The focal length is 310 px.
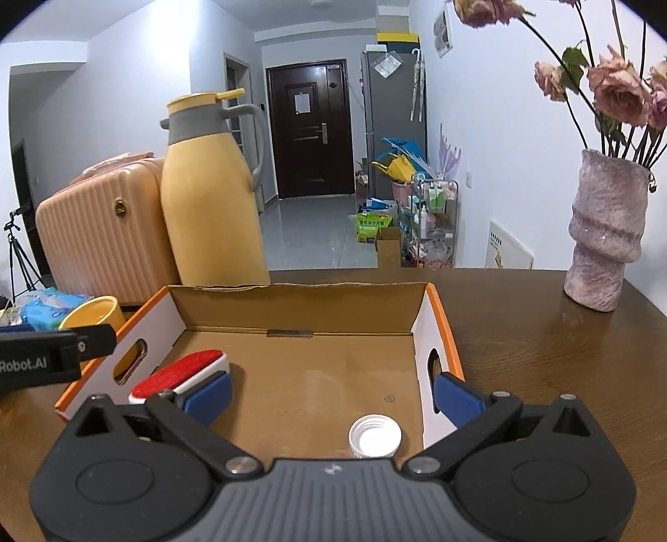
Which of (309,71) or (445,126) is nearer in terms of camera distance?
(445,126)

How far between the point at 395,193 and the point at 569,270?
2365 millimetres

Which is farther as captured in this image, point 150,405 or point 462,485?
point 150,405

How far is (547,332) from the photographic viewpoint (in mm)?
340

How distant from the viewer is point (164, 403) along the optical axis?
7.7 centimetres

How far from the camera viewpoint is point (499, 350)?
1.062 ft

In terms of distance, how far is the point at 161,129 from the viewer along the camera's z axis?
6.988 feet

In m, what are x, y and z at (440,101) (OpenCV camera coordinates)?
(0.790, -1.487, 1.861)

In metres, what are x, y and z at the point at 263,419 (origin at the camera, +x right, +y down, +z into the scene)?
(-0.066, 0.110, 0.268)

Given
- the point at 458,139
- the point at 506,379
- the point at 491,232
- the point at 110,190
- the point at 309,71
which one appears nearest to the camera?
the point at 506,379

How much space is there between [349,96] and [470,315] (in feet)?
14.37

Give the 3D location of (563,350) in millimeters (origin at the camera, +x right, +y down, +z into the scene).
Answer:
(284, 62, 305)

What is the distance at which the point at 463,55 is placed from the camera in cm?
122.1

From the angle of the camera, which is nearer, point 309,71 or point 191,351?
point 191,351

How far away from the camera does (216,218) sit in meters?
0.38

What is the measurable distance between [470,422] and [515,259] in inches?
47.35

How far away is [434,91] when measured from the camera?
195.7 centimetres

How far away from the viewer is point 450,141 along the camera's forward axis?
181.7cm

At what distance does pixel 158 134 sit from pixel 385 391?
2932 mm

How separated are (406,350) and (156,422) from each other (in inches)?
11.64

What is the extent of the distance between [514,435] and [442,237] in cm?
202.6

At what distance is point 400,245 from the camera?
2053 millimetres

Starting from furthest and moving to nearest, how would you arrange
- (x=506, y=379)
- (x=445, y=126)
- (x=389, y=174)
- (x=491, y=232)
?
(x=389, y=174), (x=445, y=126), (x=491, y=232), (x=506, y=379)
